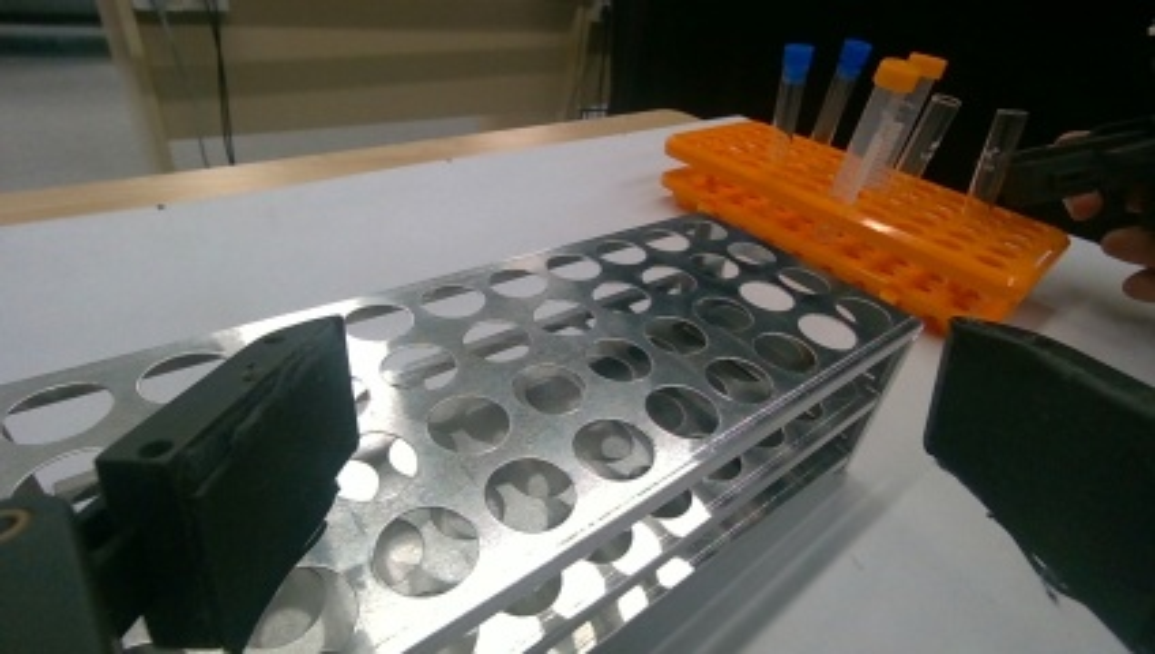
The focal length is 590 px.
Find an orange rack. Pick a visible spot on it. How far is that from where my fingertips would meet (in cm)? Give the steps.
Where the fingertips would meet: pixel (629, 337), depth ~ 11.2 cm
Orange rack: pixel (949, 254), depth ~ 31.9 cm
Ahead = object depth - fingertip depth = 31.9 - 11.2 = 20.7 cm
Right of the fingertips ~ 19.2 cm
Down from the fingertips ~ -4.1 cm
Distance = sqrt(ahead**2 + right**2 + down**2) = sqrt(20.7**2 + 19.2**2 + (-4.1)**2) = 28.5 cm
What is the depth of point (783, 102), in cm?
36.8
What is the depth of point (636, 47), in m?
1.467
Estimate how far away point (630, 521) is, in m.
0.127
